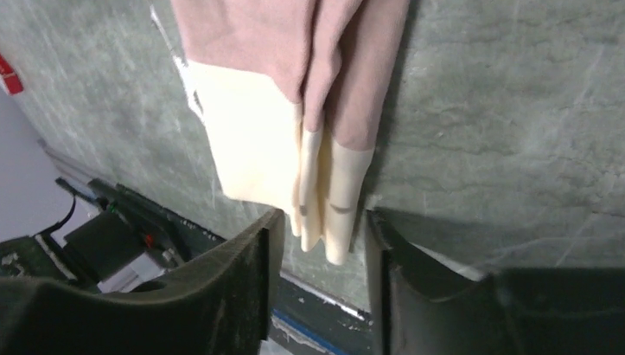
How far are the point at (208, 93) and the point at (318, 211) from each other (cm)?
About 6.5 cm.
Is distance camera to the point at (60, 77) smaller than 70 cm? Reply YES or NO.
YES.
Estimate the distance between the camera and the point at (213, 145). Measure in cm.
About 17.5 cm.
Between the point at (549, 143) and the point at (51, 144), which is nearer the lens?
The point at (549, 143).
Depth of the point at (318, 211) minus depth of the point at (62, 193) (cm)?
About -48.9 cm.
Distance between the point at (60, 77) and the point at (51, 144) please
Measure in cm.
About 28.3 cm.
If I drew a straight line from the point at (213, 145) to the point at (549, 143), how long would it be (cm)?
About 13.5 cm.
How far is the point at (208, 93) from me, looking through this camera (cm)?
About 15.3 cm.
